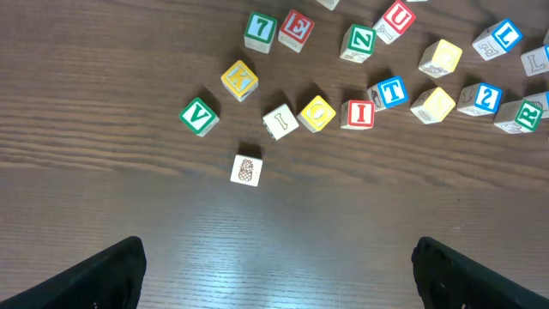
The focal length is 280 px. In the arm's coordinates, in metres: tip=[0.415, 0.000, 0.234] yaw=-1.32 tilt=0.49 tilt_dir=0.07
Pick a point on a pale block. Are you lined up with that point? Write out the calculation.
Pale block: pixel (280, 124)
Where the gripper would land: (255, 188)
Offset right in the picture ≈ 0.025 m
Offset up in the picture ≈ 0.073 m
Picture right, in the arm's axes = (cos(yaw), sin(yaw)) = (cos(-1.32), sin(-1.32)) = (0.248, -0.969)
Picture up, in the arm's axes = (-sin(yaw), cos(yaw)) = (0.969, 0.248)
Move = offset right × picture right + offset up × picture up = 0.025 × (0.248, -0.969) + 0.073 × (0.969, 0.248) = (0.077, -0.006) m
New position = tip + move = (0.415, 0.000) + (0.077, -0.006) = (0.492, -0.006) m
Length of the move = √(0.077² + (-0.006)²) = 0.077 m
Lined up (within 0.02 m)? 0.077 ≥ 0.02, so no
